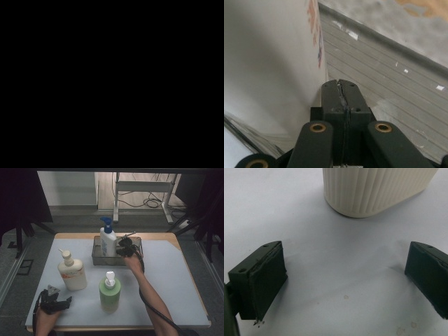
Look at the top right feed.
[request] How far back from the lens is pixel (246, 153)? Tell me briefly.
[reply] The camera is separated from pixel (246, 153) by 15.8 cm.
[request] how about the ribbed tray floor at pixel (408, 98), is it farther than 40 cm from the camera
Reply YES or NO.
[reply] NO.
[request] camera to pixel (443, 105) distance pls
Tell me briefly.
[reply] The depth at pixel (443, 105) is 17.3 cm.
